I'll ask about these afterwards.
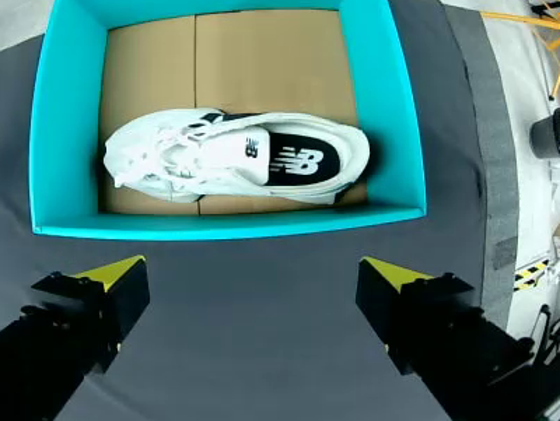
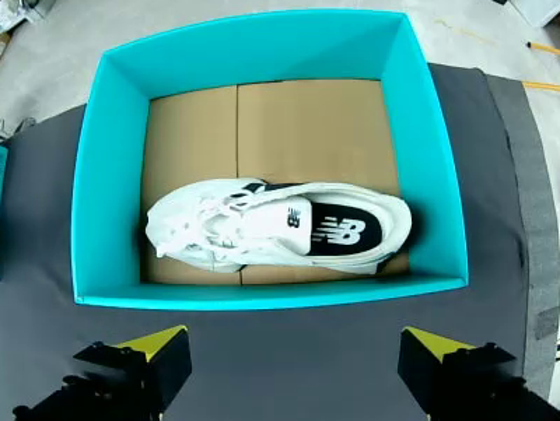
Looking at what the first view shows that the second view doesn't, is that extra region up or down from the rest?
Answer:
Down.
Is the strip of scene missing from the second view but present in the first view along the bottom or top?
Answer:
Bottom.
